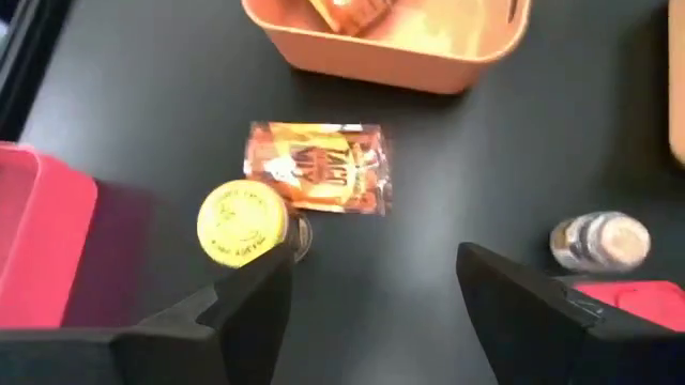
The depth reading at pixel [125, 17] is 36 centimetres.
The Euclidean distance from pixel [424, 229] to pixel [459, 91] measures 12 centimetres.
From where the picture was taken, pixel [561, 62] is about 31 centimetres away.
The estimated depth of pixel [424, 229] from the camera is 29 centimetres.
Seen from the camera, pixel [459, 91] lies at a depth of 28 centimetres.
